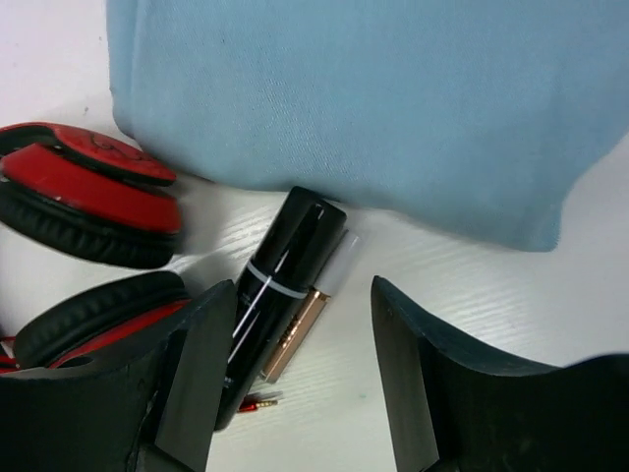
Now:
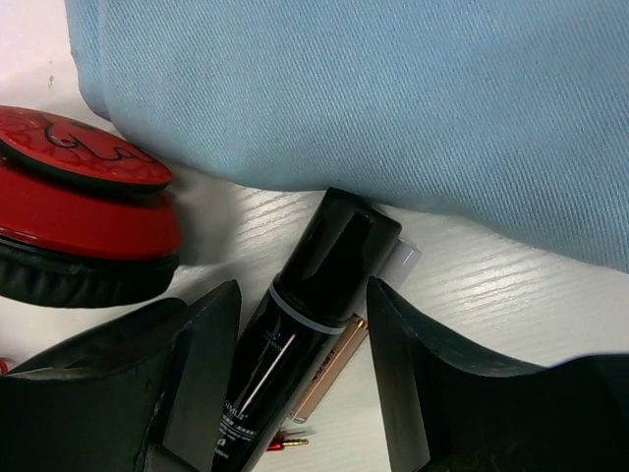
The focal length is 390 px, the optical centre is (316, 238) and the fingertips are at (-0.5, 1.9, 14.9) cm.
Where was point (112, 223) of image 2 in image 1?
[134, 202]
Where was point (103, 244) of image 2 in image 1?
[127, 215]
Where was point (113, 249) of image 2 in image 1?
[134, 219]
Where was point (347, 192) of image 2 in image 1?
[306, 188]
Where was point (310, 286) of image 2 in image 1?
[277, 258]
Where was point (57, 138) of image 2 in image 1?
[99, 143]
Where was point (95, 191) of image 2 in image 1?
[123, 180]
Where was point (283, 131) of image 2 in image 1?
[258, 143]
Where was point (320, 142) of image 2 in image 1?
[284, 150]
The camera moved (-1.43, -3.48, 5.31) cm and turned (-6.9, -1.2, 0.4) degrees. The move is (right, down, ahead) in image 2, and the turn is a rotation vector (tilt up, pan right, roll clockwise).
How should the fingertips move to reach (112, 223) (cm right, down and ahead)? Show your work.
In image 1: (134, 202)
Lens distortion: small
With the camera's turn undone = (134, 202) rotated by (6.9, 1.2, -0.4) degrees = (140, 156)
Shift in y = 156 - 223 = -67 px
Pixels from centre = 156 - 238 = -82 px
Depth = (focal length * move down - pixels from centre * move ahead) / shift = (390 * (-3.48) - (-82) * 5.31) / (-67) = (-1357.2 - (-435.42)) / (-67) = -921.78 / (-67) = 13.8 cm
Right of the camera = (x - centre x) * depth / focal length = (112 - 316) * 13.8 / 390 = -7.2 cm
Down from the camera = (y - centre y) * depth / focal length = (223 - 238) * 13.8 / 390 = -0.5 cm
Offset = (right, down, depth) - fingertips = (-7.2, -0.5, 13.8) - (-0.5, 1.9, 14.9) = (-6.7, -2.4, -1.1) cm
Is that point where the fingertips would close? no
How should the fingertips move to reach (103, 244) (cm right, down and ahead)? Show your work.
In image 1: (127, 215)
Lens distortion: small
With the camera's turn undone = (127, 215) rotated by (6.9, 1.2, -0.4) degrees = (134, 169)
Shift in y = 169 - 244 = -75 px
Pixels from centre = 169 - 238 = -69 px
Depth = (focal length * move down - pixels from centre * move ahead) / shift = (390 * (-3.48) - (-69) * 5.31) / (-75) = (-1357.2 - (-366.39)) / (-75) = -990.81 / (-75) = 13.2 cm
Right of the camera = (x - centre x) * depth / focal length = (103 - 316) * 13.2 / 390 = -7.2 cm
Down from the camera = (y - centre y) * depth / focal length = (244 - 238) * 13.2 / 390 = 0.2 cm
Offset = (right, down, depth) - fingertips = (-7.2, 0.2, 13.2) - (-0.5, 1.9, 14.9) = (-6.7, -1.7, -1.7) cm
Is that point where the fingertips would close? no
